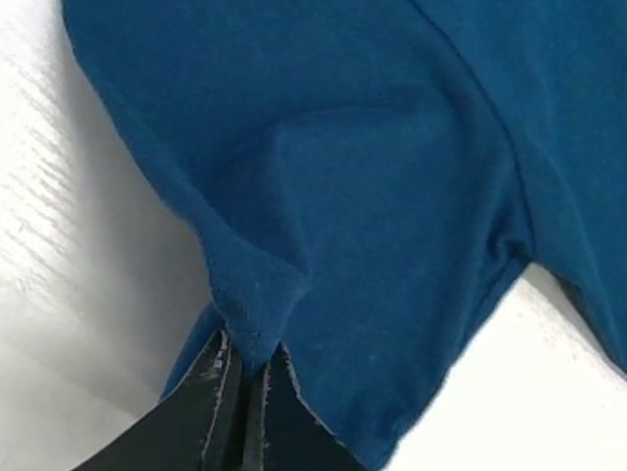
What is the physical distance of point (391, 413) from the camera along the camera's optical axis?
23.0 centimetres

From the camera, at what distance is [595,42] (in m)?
0.278

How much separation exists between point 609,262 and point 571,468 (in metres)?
0.079

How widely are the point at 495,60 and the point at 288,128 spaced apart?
8.4 cm

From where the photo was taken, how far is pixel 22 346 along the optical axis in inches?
7.36

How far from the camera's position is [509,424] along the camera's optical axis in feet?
0.851

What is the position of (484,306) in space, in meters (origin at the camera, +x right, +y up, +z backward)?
(0.059, -0.025, -0.249)

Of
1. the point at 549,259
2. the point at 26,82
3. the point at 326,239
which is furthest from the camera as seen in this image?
the point at 549,259

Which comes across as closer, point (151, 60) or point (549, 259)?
point (151, 60)

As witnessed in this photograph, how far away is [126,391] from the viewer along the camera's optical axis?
0.199 metres

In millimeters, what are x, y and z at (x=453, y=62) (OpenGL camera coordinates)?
(46, 57, -242)

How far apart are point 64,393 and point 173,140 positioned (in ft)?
0.251

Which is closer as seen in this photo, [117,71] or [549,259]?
[117,71]

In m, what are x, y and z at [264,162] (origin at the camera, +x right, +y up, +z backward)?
(-0.014, 0.020, -0.205)

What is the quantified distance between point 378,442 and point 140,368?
0.264 ft

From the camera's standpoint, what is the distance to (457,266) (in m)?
0.240

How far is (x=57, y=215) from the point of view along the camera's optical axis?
192mm

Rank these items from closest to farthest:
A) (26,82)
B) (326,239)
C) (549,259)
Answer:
(26,82) → (326,239) → (549,259)

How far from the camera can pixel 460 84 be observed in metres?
0.243

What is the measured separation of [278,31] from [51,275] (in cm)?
9.8

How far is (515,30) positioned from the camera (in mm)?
258

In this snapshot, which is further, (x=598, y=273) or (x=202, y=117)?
(x=598, y=273)

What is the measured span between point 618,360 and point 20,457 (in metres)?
0.219
